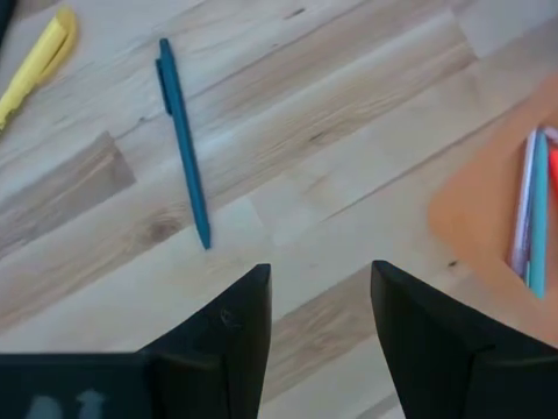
A tray lid slides in from the camera's right side. Which is hidden first: the teal pen near <184, 142> or the yellow pen near <12, 98>?
the teal pen
Would sliding the teal pen near <184, 142> a little rightward in the image bring it nearer to the yellow pen near <12, 98>?
no
